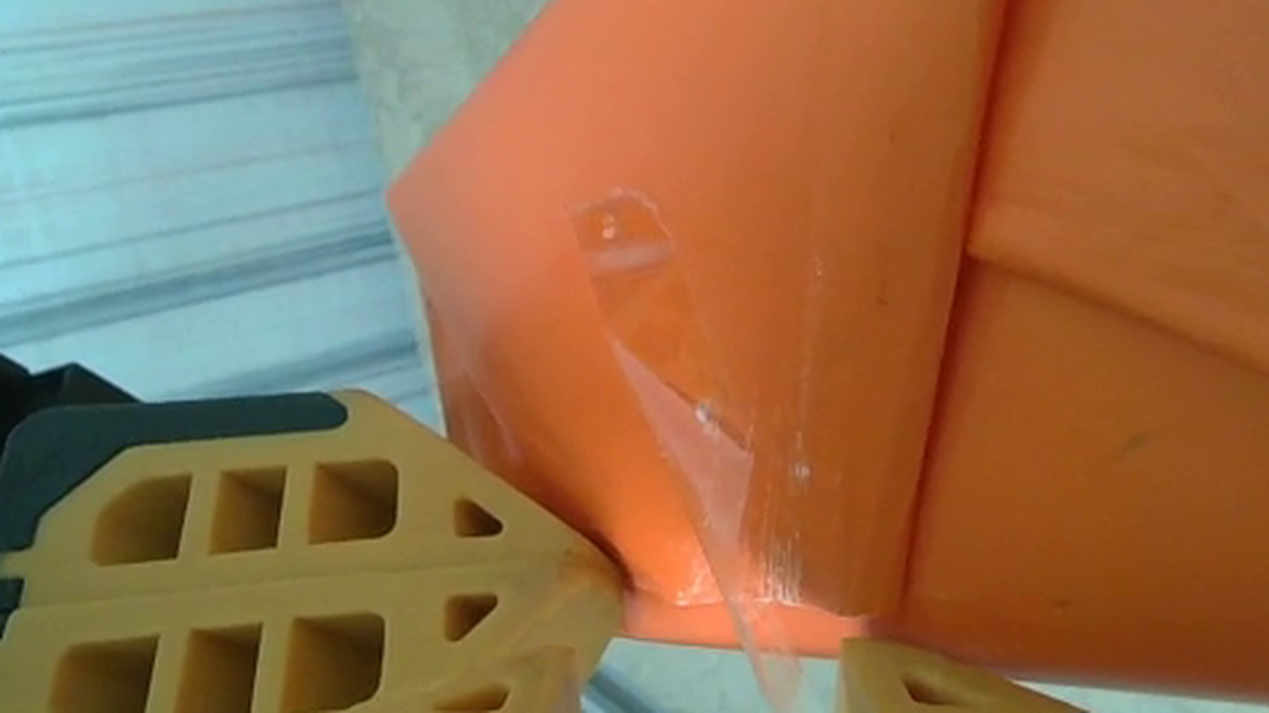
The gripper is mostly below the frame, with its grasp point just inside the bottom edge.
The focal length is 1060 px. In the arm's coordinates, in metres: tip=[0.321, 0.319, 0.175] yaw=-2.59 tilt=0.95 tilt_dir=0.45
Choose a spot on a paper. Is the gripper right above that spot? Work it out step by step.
Paper: pixel (1192, 212)
Where the gripper would land: (794, 649)
Offset right in the image ≈ 0.033 m
Offset up in the image ≈ 0.052 m
Image right, in the arm's axes = (cos(yaw), sin(yaw)) = (cos(-2.59), sin(-2.59)) = (-0.852, -0.524)
Image up, in the arm's axes = (-sin(yaw), cos(yaw)) = (0.524, -0.852)
Move = offset right × image right + offset up × image up = 0.033 × (-0.852, -0.524) + 0.052 × (0.524, -0.852) = (-0.001, -0.062) m
Goal = tip + move = (0.321, 0.319) + (-0.001, -0.062) = (0.320, 0.257) m
Length of the move = √((-0.001)² + (-0.062)²) = 0.062 m
Lined up (within 0.02 m)? 0.062 ≥ 0.02, so no
